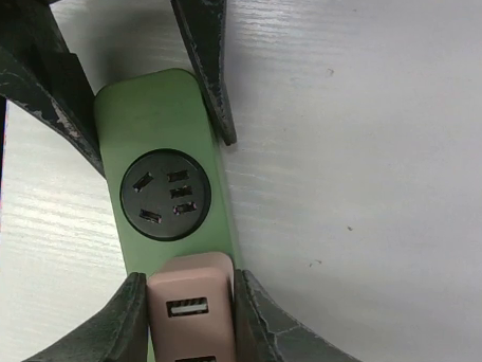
### left or right: which way must the socket near 164,194 shift to be centred horizontally in the frame?
Right.

### In the image, going from the green power strip near 151,114 to the pink USB plug near 188,288, is the direction up or down?
Down.

### Hey, quick question: would the socket near 164,194 be too wide for the gripper if the fingers open to 2 cm? Reply YES or NO.
YES.

### If the socket near 164,194 is your reference, is the green power strip near 151,114 up or down in this image?
Up.

### hey, quick one: which side does the green power strip near 151,114 need to scoot toward to be centred horizontally in the picture?
Right.

